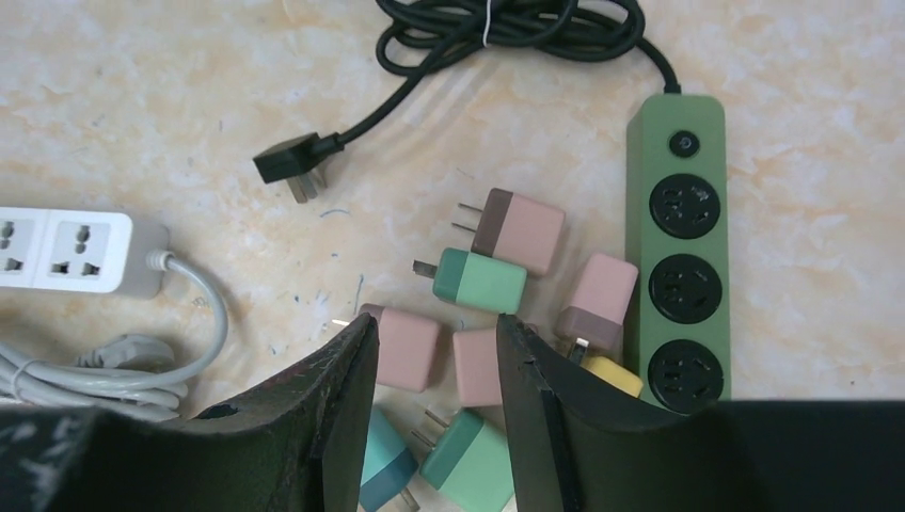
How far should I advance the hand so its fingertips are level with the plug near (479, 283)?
6.3 cm
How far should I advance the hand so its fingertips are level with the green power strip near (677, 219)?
9.4 cm
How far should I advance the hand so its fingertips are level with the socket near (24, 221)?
11.6 cm
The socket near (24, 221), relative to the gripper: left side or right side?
left
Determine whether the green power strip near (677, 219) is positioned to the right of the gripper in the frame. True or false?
true
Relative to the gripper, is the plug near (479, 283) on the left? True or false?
false
